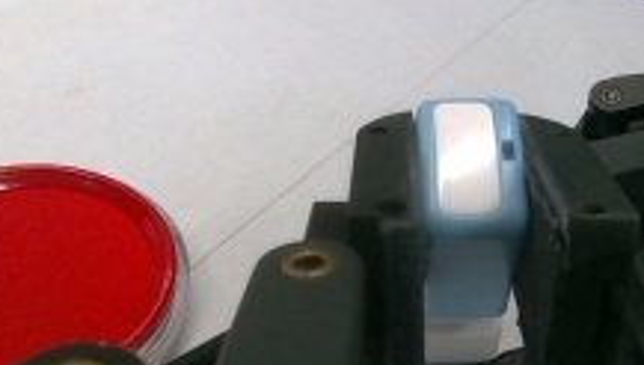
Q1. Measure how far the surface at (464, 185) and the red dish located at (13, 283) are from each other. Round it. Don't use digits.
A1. Thirteen centimetres

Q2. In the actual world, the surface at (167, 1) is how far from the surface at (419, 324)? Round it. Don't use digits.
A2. Twenty-five centimetres

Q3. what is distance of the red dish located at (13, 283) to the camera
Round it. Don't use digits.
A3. Eighteen centimetres

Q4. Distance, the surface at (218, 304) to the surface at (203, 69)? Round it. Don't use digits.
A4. Eleven centimetres

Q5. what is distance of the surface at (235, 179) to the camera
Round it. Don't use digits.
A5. Twenty-four centimetres

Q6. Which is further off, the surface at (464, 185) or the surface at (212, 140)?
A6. The surface at (212, 140)

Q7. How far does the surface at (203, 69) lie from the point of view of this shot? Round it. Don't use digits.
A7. Twenty-eight centimetres

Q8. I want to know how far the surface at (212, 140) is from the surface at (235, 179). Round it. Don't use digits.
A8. Two centimetres

